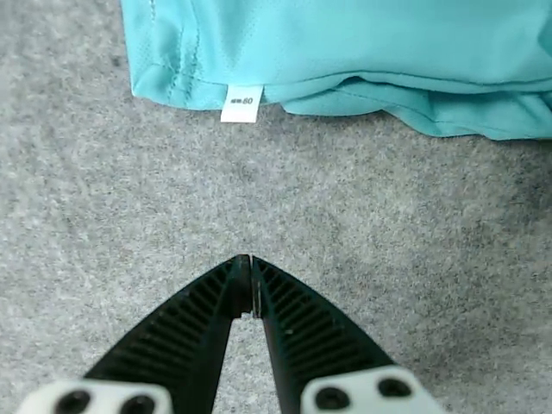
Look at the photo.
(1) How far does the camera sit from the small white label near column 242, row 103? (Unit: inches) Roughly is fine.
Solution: 6
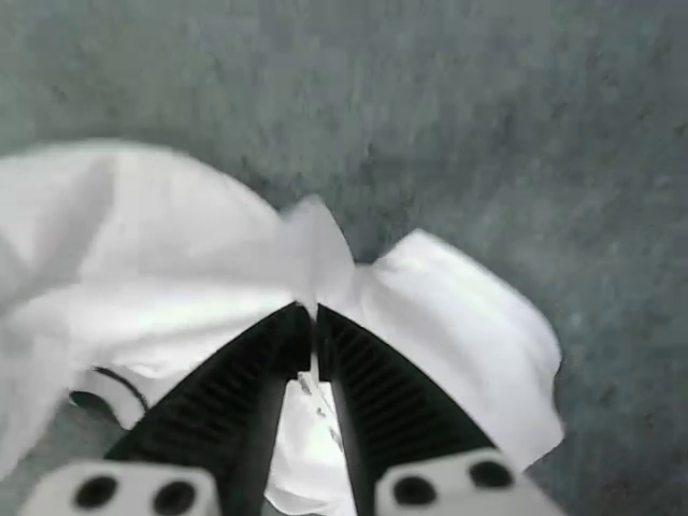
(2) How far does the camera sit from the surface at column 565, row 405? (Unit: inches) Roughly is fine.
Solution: 9
